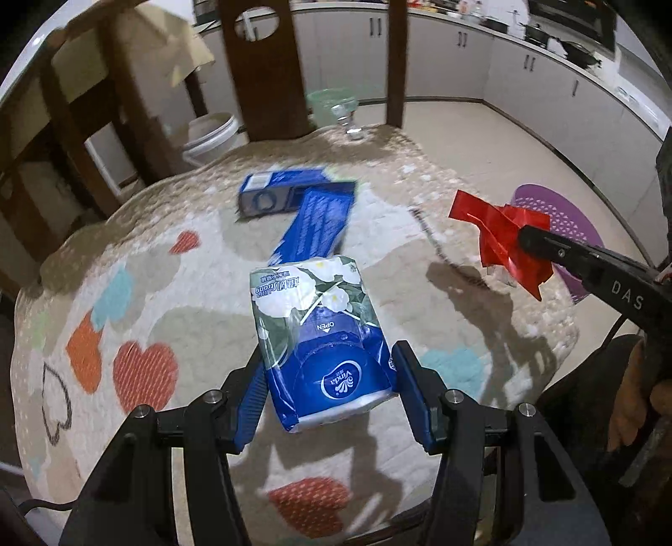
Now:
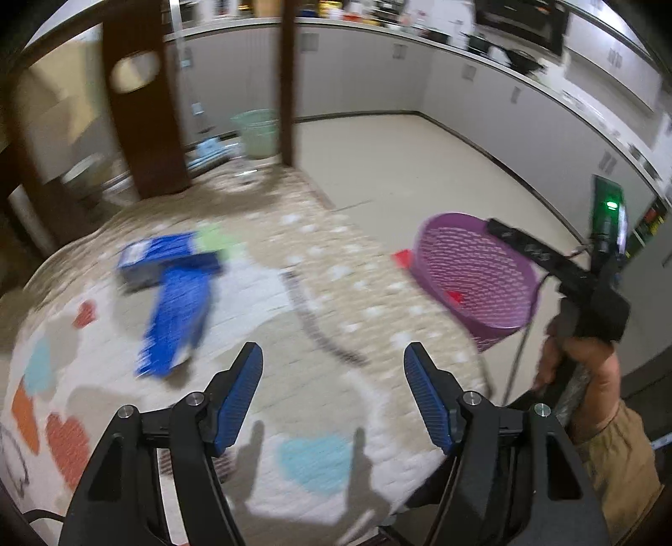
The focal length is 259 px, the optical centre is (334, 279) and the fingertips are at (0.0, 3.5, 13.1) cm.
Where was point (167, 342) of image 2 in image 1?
[309, 254]
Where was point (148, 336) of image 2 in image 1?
[279, 251]
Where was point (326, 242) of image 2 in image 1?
[443, 190]
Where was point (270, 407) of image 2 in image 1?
[412, 320]
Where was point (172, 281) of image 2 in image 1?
[312, 200]
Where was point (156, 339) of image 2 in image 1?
[292, 252]
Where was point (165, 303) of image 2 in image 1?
[306, 219]
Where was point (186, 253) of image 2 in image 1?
[323, 180]
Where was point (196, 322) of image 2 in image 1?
[337, 239]
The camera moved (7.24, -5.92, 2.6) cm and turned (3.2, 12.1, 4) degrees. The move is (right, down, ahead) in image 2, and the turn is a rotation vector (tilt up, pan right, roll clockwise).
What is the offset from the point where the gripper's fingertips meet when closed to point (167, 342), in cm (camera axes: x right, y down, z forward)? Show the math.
Match in image 1: (309, 254)
Lens distortion: too large to triangulate
Estimated depth ~ 18.0 cm
Right of the camera ~ -14.0 cm
Down from the camera ~ 5.4 cm
From the fingertips = (right, down, depth) - fingertips = (-14.0, 5.4, 18.0) - (0.0, 3.5, 13.1) = (-14.0, 1.9, 4.9) cm
Between the fingers? no
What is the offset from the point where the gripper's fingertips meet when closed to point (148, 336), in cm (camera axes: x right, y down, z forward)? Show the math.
Match in image 1: (279, 251)
Lens distortion: too large to triangulate
Estimated depth ~ 18.6 cm
Right of the camera ~ -16.9 cm
Down from the camera ~ 5.2 cm
From the fingertips = (right, down, depth) - fingertips = (-16.9, 5.2, 18.6) - (0.0, 3.5, 13.1) = (-16.9, 1.7, 5.5) cm
Between the fingers? no
